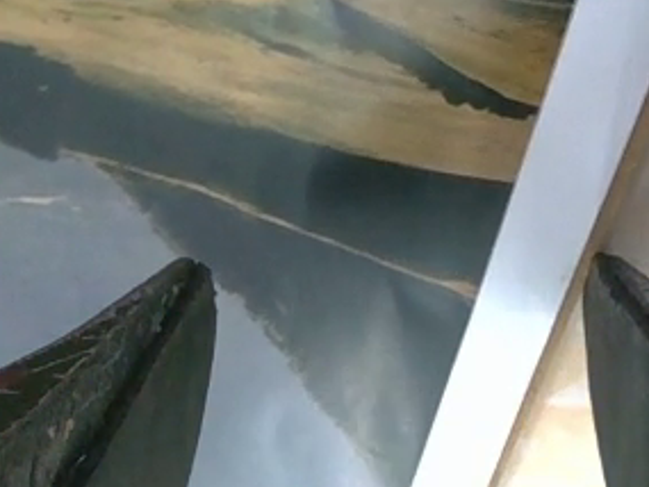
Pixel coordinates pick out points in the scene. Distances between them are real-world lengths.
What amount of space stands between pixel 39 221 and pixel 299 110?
69 mm

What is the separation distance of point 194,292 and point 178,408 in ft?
0.049

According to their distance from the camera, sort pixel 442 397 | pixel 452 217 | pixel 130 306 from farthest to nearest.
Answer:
1. pixel 442 397
2. pixel 452 217
3. pixel 130 306

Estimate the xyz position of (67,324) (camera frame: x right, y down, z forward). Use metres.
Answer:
(-0.052, 0.016, 0.211)

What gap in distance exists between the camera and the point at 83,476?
9.4 cm

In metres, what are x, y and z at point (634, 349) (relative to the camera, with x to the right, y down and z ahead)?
(0.037, 0.012, 0.115)

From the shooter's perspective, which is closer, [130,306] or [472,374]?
[130,306]

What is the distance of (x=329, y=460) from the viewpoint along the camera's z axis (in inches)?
7.60

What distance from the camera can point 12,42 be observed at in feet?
0.584

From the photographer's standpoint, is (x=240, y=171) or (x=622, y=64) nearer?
(x=622, y=64)

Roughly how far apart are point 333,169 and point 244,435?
0.221 ft

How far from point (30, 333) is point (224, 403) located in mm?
48

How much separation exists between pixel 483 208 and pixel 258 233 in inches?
1.70

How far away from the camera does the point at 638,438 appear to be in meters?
0.113

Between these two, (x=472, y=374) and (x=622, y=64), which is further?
(x=472, y=374)

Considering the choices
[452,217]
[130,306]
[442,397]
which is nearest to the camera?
[130,306]

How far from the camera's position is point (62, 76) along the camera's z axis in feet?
0.578

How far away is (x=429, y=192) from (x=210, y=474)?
9.1 cm

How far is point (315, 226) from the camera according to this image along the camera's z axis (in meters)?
0.165

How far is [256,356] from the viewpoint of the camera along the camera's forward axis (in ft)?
0.617

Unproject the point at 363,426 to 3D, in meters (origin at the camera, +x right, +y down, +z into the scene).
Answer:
(0.008, 0.033, 0.184)

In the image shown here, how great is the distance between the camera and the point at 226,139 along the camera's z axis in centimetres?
16.5

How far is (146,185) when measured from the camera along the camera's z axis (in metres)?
0.180
